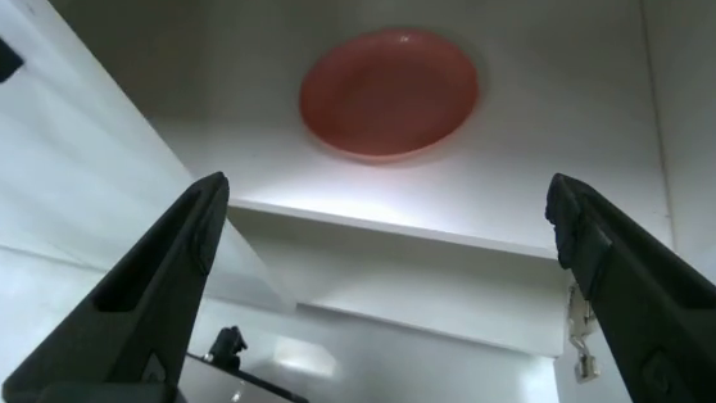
(1) does point 75,68 sit closer to the lens than the red plate at pixel 389,91 does
Solution: yes
(2) Which is closest to the camera between point 302,389 and point 214,30?
Solution: Should be point 214,30.
(3) I want to know how far point 214,30 is from the red plate at pixel 389,91. I need it in centimeters.
Solution: That's roughly 23.4 centimeters.
(4) From the camera, how far is point 168,114 in centimeters?
Solution: Close to 43.2 centimeters.
(5) how far is point 248,123 from point 75,68 in real life
I need it in centimeters.
Solution: Approximately 17.4 centimeters.
(6) Tell me the distance from the camera to point 348,149. I need it in centimeters.
Solution: Approximately 35.5 centimeters.
(7) Tell me how far into the scene point 163,78 sits, measured from the camera. I need it in centimeters.
Solution: It's roughly 46.1 centimeters from the lens.
(8) How far from the camera would you say point 248,123 is in centimeters?
Solution: The camera is 40.3 centimeters from point 248,123.
